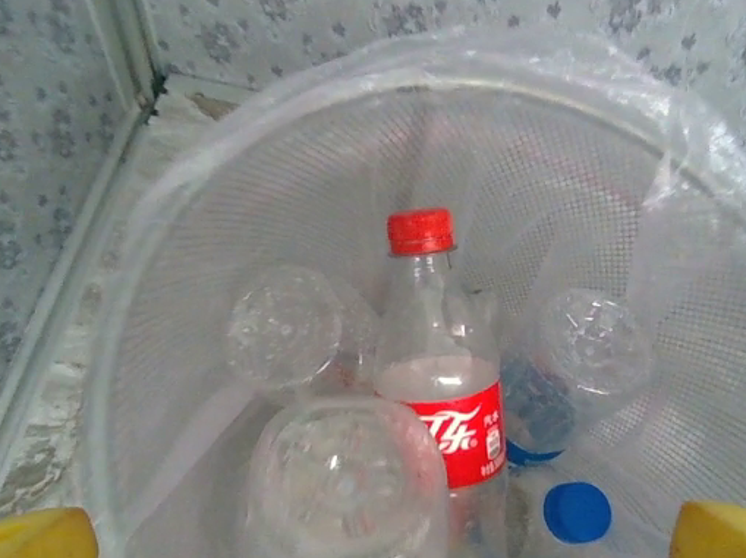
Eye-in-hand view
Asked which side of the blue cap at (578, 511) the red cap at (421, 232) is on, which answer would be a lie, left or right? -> Right.
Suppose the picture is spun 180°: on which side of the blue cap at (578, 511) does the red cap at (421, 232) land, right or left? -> Right.
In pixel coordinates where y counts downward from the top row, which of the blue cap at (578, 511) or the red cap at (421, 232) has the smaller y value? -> The red cap.
